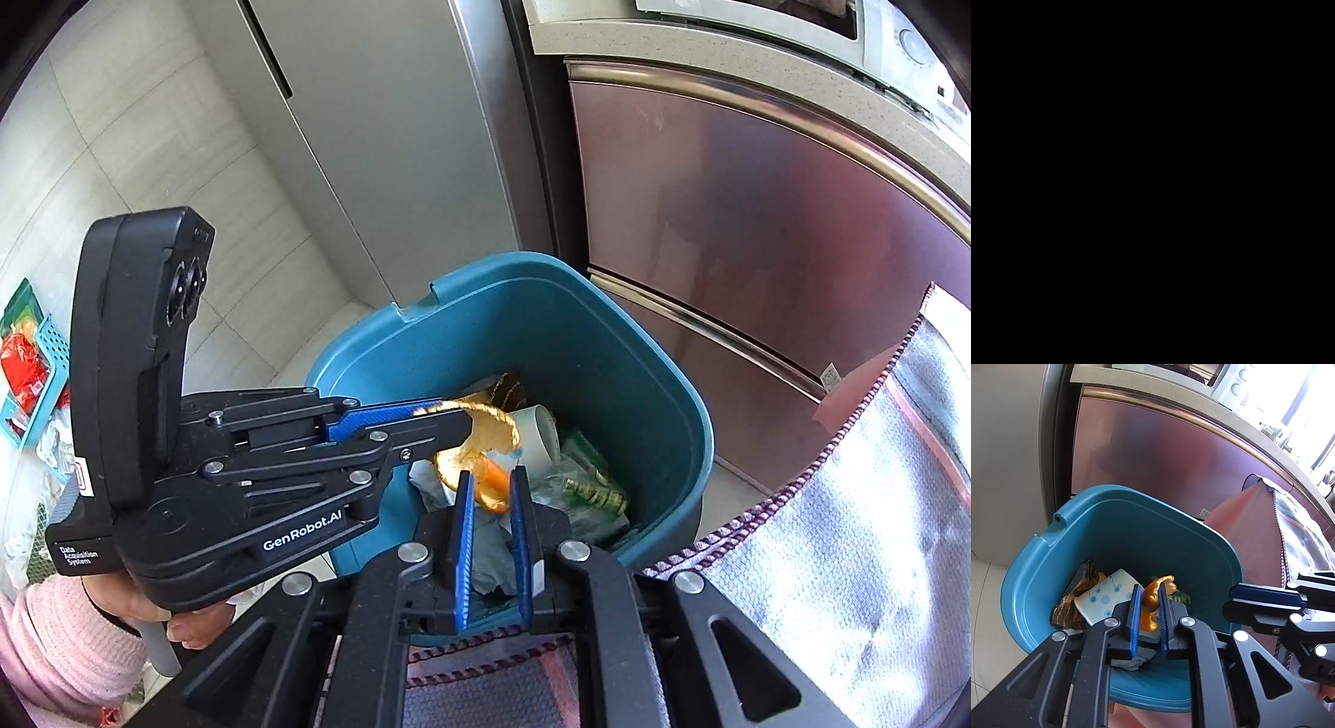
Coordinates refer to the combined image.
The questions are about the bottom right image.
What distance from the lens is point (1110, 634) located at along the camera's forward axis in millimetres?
72

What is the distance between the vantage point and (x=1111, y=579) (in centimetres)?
21.9

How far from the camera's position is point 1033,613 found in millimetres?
114

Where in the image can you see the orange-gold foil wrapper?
[1154,597]

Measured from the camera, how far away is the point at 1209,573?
0.721 ft

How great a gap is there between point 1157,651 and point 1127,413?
0.47 metres

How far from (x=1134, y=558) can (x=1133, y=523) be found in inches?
2.32

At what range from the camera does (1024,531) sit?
17.77 inches

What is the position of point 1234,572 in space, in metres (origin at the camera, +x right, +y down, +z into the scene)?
(0.096, 0.031, 0.186)

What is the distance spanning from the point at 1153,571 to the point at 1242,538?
0.15 m

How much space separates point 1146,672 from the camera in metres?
0.20

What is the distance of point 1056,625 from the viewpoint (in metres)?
0.17

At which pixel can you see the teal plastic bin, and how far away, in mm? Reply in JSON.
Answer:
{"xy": [1041, 577], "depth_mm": 127}

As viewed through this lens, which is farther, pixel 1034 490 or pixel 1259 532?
pixel 1034 490

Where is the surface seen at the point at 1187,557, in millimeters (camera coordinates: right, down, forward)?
(46, 15, 228)

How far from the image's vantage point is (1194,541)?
0.697 feet

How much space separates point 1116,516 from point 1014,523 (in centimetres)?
45.1

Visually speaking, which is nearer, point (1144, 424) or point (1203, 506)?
point (1144, 424)

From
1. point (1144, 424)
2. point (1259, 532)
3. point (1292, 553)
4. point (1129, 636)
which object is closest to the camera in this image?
point (1129, 636)
